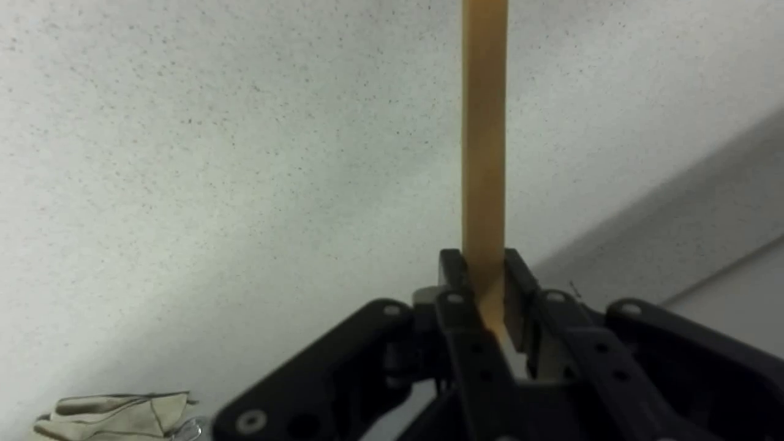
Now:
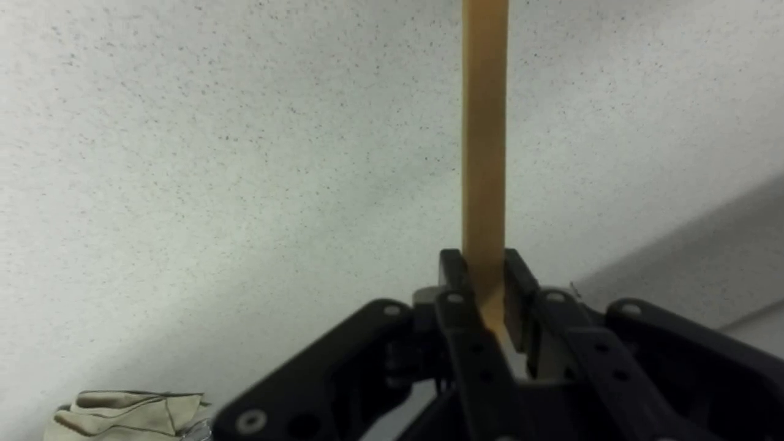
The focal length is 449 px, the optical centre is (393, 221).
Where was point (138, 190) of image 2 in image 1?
[100, 182]
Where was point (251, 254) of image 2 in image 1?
[226, 243]
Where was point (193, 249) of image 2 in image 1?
[165, 242]
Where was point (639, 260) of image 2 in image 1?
[616, 225]
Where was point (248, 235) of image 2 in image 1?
[221, 223]
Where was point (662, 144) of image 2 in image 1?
[631, 106]
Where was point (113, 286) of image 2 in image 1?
[83, 286]
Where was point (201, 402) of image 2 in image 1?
[187, 400]
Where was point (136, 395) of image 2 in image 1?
[119, 398]
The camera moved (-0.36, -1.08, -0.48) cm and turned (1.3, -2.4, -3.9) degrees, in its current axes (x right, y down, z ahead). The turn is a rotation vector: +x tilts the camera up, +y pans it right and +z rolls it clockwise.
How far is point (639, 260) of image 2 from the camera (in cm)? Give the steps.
Match in image 1: (616, 225)
Lens distortion: small
Without the rotation = (616, 225) rotated by (-1.3, 2.4, 3.9) degrees = (639, 252)
Parallax in y = 252 - 260 = -8 px, too small to triangulate
Depth by eye ≈ 54.7 cm
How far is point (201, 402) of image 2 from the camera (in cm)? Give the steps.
Match in image 1: (187, 400)
Lens distortion: small
Without the rotation = (187, 400) rotated by (-1.3, 2.4, 3.9) degrees = (196, 395)
Parallax in y = 395 - 402 = -7 px, too small to triangulate
Depth by eye ≈ 58.0 cm
